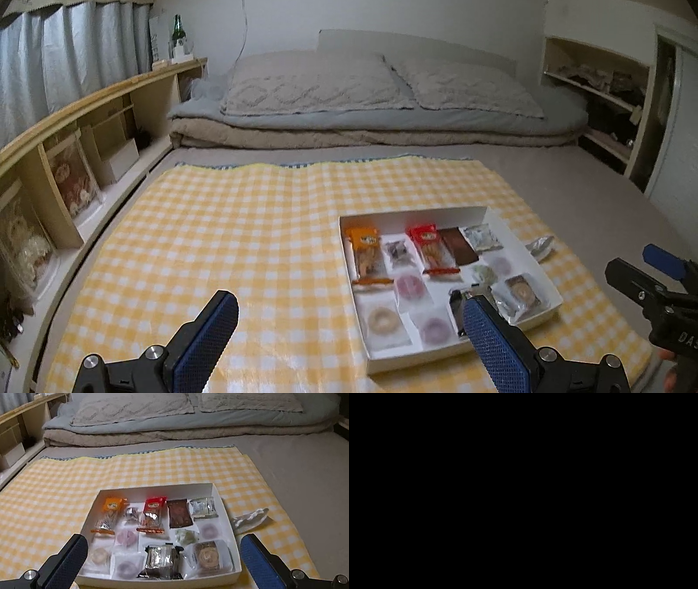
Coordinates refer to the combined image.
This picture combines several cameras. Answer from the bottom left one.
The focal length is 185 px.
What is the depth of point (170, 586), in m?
0.264
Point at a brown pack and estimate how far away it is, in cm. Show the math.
Location: (179, 513)
Edge pixels: (169, 514), (189, 512)
Size in the image = sqrt((189 - 169)^2 + (514 - 512)^2) = 20 px
Physical size ≈ 4.8 cm
Distance from the camera = focal length * physical size / size in the image = 185 * 4.8 / 20 = 44.4 cm
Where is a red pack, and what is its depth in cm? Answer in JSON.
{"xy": [153, 513], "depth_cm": 41.7}
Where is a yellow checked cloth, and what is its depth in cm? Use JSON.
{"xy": [52, 495], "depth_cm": 55.3}
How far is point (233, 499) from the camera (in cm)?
46.8
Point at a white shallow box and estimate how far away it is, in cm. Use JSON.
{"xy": [161, 582], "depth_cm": 25.7}
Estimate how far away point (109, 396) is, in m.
0.978
